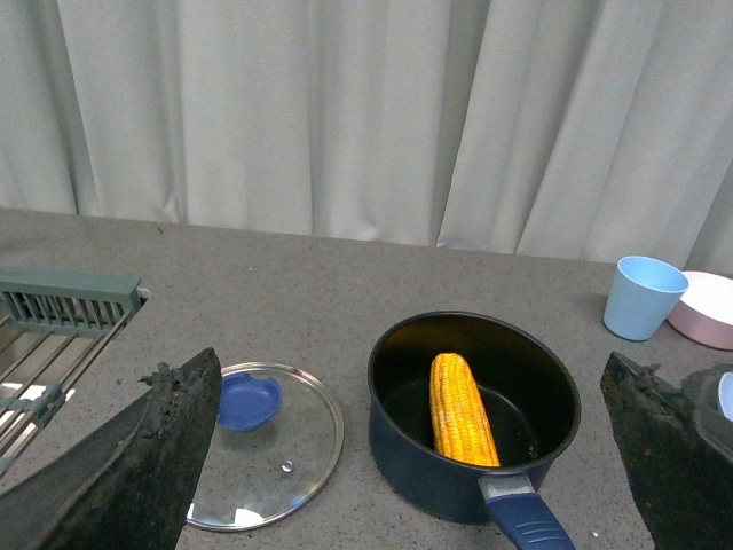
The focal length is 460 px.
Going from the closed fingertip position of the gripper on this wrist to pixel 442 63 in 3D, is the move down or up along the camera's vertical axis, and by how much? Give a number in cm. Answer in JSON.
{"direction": "up", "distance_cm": 29.1}

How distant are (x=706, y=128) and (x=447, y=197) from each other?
34.4 cm

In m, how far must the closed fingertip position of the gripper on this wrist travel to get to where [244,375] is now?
0.327

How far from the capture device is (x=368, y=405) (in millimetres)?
451

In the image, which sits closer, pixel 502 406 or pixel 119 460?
pixel 119 460

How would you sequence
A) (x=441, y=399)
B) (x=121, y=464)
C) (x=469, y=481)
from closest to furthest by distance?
(x=121, y=464), (x=469, y=481), (x=441, y=399)

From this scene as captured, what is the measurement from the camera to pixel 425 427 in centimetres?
42.1

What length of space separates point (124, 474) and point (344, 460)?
355mm

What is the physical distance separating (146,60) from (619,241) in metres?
0.731

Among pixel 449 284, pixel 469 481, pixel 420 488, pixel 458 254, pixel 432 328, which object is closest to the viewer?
pixel 469 481

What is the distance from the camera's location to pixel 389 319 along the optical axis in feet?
1.857

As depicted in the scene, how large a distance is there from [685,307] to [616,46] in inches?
12.83

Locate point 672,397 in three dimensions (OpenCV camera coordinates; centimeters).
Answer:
(5.5, 2.1, 8.1)

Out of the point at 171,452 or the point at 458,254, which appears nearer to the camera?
the point at 171,452

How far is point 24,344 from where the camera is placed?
1.942ft

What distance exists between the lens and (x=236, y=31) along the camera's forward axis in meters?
0.573

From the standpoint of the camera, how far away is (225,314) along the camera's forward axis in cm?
55.6

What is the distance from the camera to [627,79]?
55.9cm

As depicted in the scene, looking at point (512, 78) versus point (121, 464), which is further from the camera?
point (512, 78)

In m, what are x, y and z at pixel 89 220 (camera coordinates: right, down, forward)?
(-0.452, -0.101, 0.742)

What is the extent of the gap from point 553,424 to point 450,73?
442mm

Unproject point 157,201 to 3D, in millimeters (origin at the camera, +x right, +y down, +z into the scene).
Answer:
(-335, -131, 731)

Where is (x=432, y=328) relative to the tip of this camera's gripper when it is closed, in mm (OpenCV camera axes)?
(52, 25, 332)

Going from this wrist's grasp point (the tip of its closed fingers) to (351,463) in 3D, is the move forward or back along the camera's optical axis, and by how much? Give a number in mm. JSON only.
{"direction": "forward", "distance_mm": 291}

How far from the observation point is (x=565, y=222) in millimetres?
678

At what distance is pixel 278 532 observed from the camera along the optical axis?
0.339m

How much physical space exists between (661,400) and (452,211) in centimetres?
61.3
